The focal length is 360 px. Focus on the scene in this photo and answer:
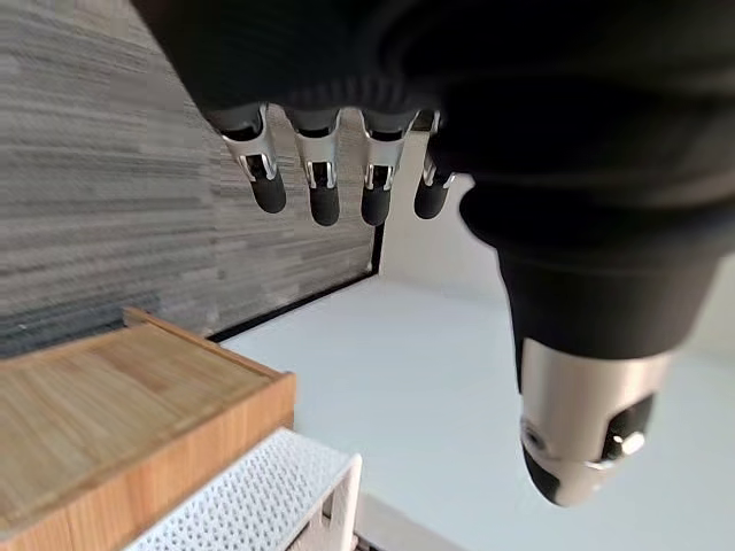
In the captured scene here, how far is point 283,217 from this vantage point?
1.031 meters

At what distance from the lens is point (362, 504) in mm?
519

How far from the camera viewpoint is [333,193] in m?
0.172

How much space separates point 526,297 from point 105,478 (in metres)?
0.409

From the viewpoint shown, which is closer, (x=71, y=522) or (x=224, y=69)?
(x=224, y=69)

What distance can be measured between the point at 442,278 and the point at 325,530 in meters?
0.962

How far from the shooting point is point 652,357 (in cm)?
6.5

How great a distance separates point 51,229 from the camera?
59.0 centimetres

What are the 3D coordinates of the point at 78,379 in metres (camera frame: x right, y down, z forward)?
(-0.393, 0.113, 0.474)

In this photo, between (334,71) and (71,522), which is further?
(71,522)

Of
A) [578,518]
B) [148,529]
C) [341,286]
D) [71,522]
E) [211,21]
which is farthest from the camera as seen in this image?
[341,286]

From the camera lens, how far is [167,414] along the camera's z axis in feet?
1.375

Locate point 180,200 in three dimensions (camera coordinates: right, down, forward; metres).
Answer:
(-0.418, -0.201, 0.771)

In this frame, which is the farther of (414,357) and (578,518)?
(414,357)

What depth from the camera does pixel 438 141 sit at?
6.8cm

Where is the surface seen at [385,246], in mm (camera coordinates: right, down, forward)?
(38, -195, 1450)

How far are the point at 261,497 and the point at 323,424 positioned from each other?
239mm

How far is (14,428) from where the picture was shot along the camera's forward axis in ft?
1.238

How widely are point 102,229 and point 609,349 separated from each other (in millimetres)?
810

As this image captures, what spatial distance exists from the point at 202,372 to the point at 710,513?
764 millimetres

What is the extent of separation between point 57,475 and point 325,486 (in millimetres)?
261

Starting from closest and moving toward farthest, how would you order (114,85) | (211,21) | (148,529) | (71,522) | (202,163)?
(211,21) → (71,522) → (148,529) → (114,85) → (202,163)

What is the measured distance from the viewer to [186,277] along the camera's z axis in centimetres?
81.5
